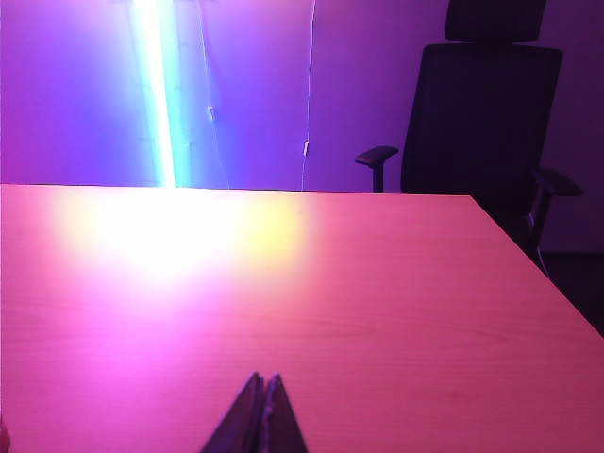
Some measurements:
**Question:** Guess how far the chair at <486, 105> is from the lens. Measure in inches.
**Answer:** 56.8

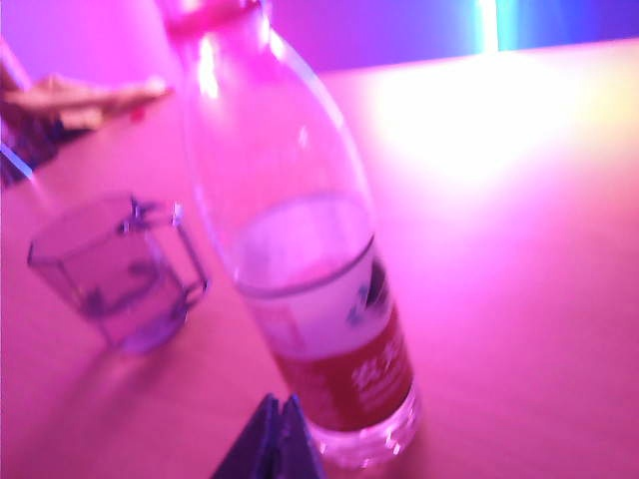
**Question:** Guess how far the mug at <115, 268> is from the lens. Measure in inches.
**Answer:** 12.4

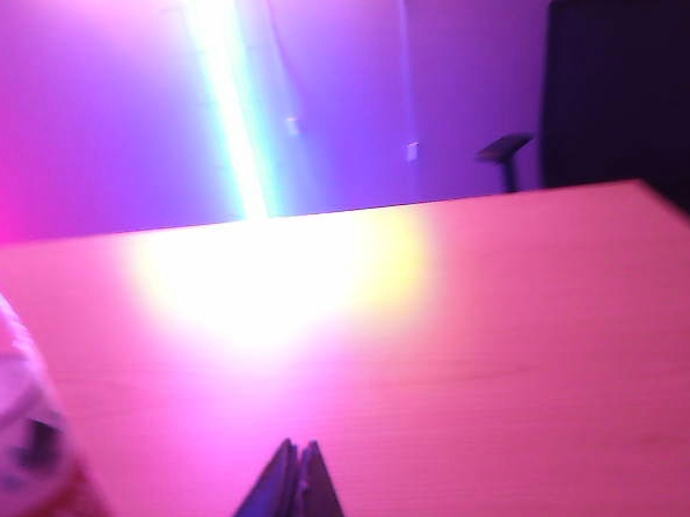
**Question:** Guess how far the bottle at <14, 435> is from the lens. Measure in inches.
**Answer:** 7.9

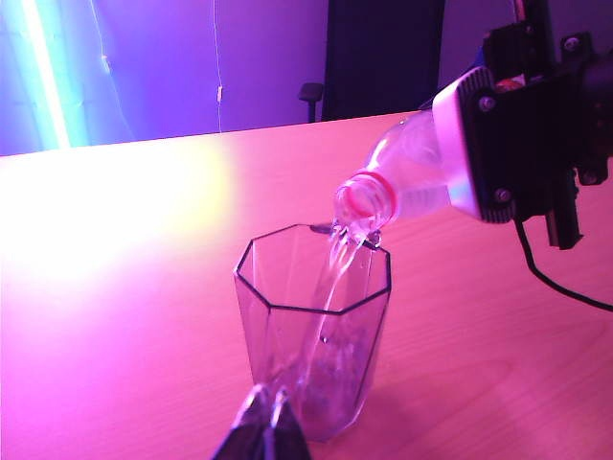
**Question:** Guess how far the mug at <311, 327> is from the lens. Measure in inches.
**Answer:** 7.8

